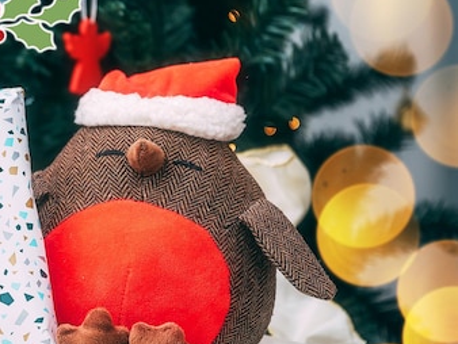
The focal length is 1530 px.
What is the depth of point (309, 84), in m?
1.277
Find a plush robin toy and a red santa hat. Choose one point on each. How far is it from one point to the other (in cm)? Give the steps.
Plush robin toy: at (164, 229), depth: about 100.0 cm
Red santa hat: at (170, 100), depth: about 103.7 cm
Difference in the image plane: about 8.6 cm
Depth difference = 103.7 - 100.0 = 3.7 cm
Straight-line distance = sqrt(difference in the image plane^2 + depth difference^2) = sqrt(8.6^2 + 3.7^2) = 9.4 cm
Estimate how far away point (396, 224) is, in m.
1.315
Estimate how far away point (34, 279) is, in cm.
99.1
